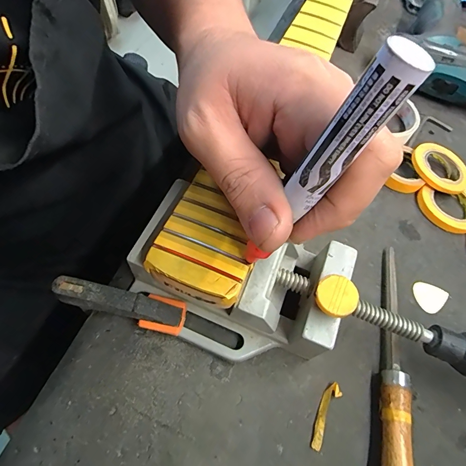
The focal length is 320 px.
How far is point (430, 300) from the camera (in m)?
0.25
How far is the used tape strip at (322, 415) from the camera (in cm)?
20.4
